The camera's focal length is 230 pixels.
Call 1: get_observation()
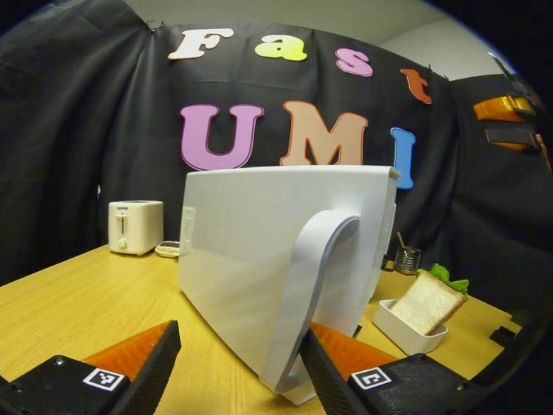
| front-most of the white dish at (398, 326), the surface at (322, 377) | surface at (322, 377) |
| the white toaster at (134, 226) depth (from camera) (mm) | 507 |
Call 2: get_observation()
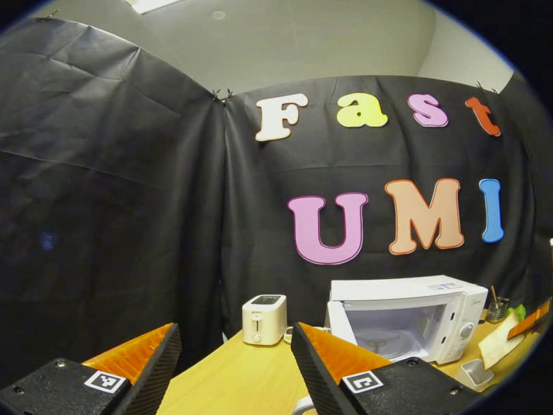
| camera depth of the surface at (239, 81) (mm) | 1193 |
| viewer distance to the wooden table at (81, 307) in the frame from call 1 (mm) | 205 |
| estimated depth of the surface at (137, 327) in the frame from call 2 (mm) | 449 |
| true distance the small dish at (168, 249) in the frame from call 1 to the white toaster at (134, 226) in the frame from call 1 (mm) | 134 |
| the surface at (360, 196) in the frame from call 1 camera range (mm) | 129 |
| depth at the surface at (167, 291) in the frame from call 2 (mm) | 587 |
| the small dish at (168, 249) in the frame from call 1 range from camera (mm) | 594 |
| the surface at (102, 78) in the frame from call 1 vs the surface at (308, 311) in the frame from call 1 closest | surface at (308, 311) in the frame from call 1 |
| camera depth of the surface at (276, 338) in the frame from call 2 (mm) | 604 |
